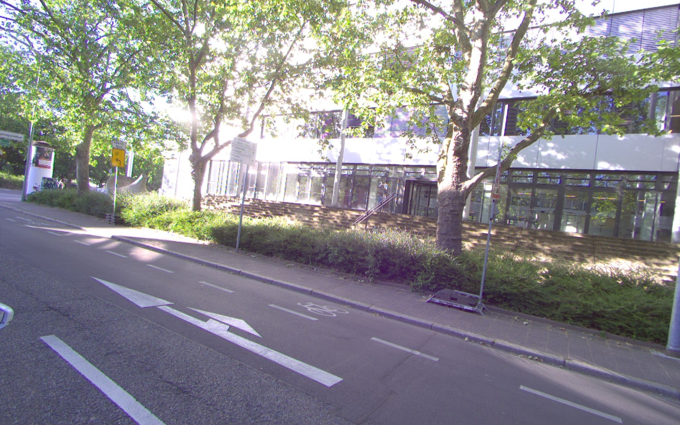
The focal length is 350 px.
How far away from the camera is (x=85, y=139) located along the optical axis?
19.1 meters

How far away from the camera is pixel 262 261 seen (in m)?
10.4

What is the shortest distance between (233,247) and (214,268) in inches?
110

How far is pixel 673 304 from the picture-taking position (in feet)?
21.2

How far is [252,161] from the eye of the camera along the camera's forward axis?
11.4 meters

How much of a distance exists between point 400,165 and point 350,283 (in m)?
15.4

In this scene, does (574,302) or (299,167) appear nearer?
(574,302)

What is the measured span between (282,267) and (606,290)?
767cm

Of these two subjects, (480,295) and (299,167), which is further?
(299,167)

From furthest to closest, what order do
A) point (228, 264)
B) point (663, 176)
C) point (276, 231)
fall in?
point (663, 176) → point (276, 231) → point (228, 264)

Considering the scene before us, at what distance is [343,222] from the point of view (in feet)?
58.7

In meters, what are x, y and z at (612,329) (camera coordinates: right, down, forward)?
(5.00, 1.91, 6.44)

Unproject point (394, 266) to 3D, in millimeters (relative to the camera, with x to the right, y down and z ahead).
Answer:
(1350, 1081, 8861)

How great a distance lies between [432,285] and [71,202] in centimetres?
1953

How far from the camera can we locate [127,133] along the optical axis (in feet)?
68.5

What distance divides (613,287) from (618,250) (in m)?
6.83

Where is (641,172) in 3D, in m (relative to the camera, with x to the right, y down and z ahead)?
(14.10, -2.25, 16.41)

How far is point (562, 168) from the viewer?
58.7 ft

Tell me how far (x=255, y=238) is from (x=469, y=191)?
6734 mm

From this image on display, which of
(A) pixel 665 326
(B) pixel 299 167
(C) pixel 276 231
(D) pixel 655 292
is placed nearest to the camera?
(A) pixel 665 326

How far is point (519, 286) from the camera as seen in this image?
7.45 metres

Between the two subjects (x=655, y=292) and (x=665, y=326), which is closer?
(x=665, y=326)

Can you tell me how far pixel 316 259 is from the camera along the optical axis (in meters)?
9.94
